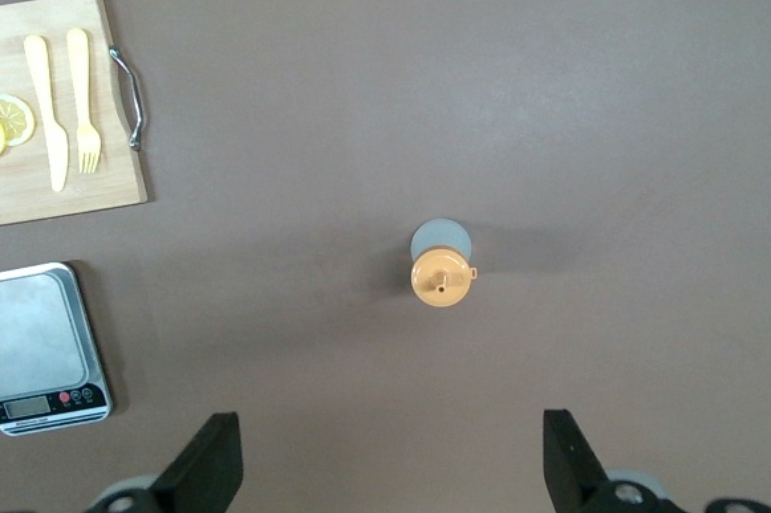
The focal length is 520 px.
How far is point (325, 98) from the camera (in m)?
0.590
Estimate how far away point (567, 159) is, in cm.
59.2
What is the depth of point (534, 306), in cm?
61.8
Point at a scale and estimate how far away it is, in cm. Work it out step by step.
Pixel: (51, 374)
Endpoints: (29, 267), (57, 427)
Span in pixels = √((57 - 29)² + (427 - 267)²) = 162 px
Physical span ≈ 20.5 cm
Distance = focal length · physical span / span in pixels = 520 · 20.5 / 162 = 65.8 cm
